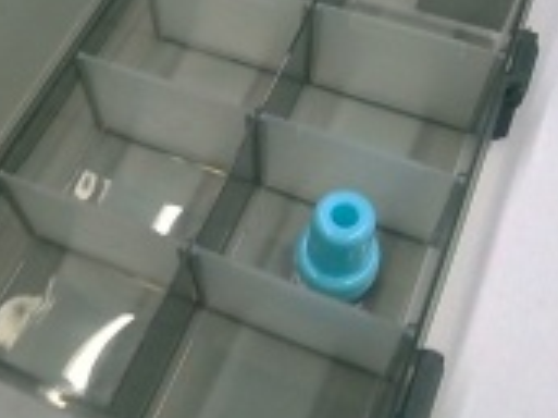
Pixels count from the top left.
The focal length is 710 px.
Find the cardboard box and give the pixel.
I can't answer that: there isn't a cardboard box in the photo.
From where this photo was taken, how far away is the box seen at (207,11)?
0.259 meters or so.
